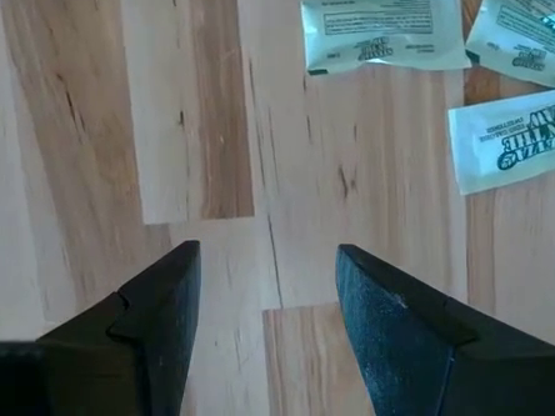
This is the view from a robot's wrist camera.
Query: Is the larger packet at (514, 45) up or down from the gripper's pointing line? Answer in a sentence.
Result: In gripper coordinates, the vertical direction toward the larger packet at (514, 45) is up.
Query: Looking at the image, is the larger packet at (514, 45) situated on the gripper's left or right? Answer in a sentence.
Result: To grasp the larger packet at (514, 45), the jaws have to slide right.
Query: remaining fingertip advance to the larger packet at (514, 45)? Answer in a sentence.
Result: Along the gripper's pointing direction, the larger packet at (514, 45) lies ahead of the fingertips by 2.9 inches.
